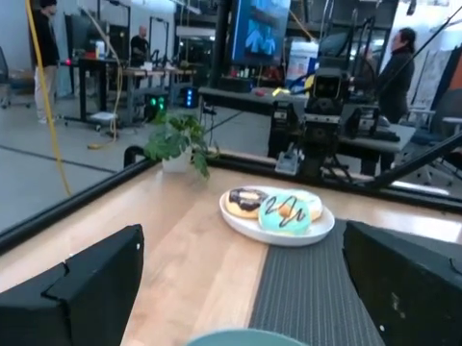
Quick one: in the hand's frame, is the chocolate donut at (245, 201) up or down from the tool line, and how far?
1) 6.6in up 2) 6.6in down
2
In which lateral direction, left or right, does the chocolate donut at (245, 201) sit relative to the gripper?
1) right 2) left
1
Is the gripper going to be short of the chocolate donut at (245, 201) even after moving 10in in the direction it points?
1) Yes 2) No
1
